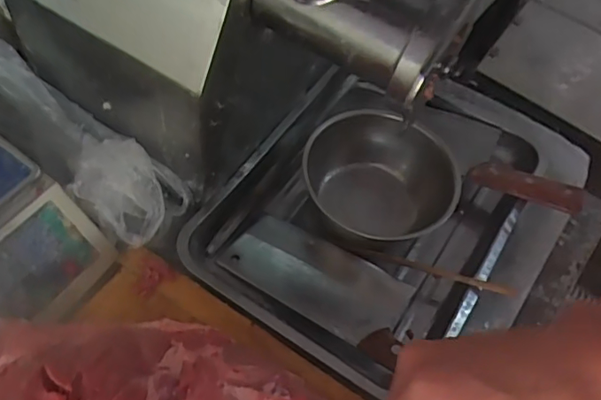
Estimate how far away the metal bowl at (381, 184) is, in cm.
60.4
